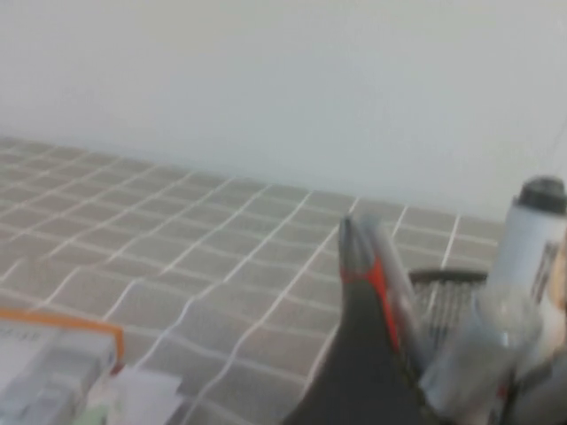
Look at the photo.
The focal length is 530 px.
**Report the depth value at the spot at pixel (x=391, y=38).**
48.8 cm

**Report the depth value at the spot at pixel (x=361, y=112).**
52.6 cm

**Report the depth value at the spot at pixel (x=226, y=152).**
60.4 cm

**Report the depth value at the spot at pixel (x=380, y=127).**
52.4 cm

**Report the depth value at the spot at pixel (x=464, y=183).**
51.4 cm

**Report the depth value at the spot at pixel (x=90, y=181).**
59.0 cm

